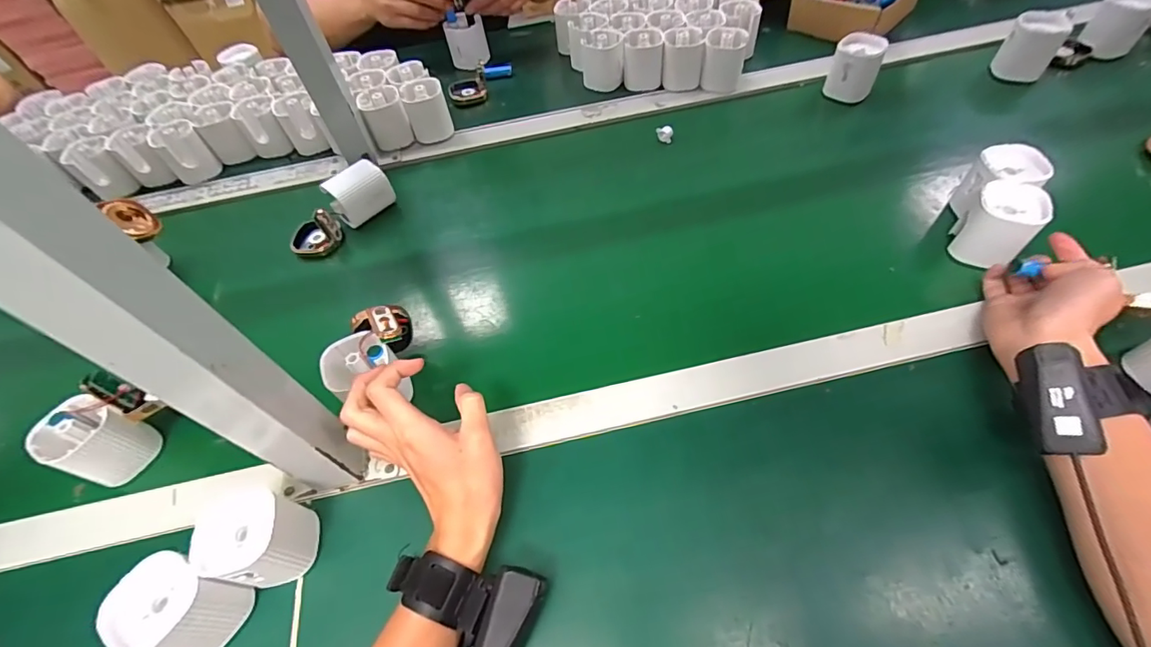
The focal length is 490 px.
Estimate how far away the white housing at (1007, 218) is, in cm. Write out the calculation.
Opposite edges: (1028, 183), (977, 268)
Physical size ≈ 9.5 cm
Apparent size = √((1028 - 977)² + (268 - 183)²) = 99 px
Depth = focal length · physical size / apparent size = 490 · 9.5 / 99 = 47.0 cm
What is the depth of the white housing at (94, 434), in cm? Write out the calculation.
Opposite edges: (42, 417), (145, 468)
Physical size ≈ 9.9 cm
Apparent size = √((145 - 42)² + (468 - 417)²) = 115 px
Depth = focal length · physical size / apparent size = 490 · 9.9 / 115 = 42.2 cm
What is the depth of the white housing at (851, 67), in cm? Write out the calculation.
Opposite edges: (867, 32), (841, 102)
Physical size ≈ 10.0 cm
Apparent size = √((867 - 841)² + (102 - 32)²) = 75 px
Depth = focal length · physical size / apparent size = 490 · 10.0 / 75 = 65.3 cm
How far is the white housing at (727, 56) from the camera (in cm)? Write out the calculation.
Opposite edges: (729, 27), (719, 94)
Physical size ≈ 9.5 cm
Apparent size = √((729 - 719)² + (94 - 27)²) = 68 px
Depth = focal length · physical size / apparent size = 490 · 9.5 / 68 = 68.5 cm
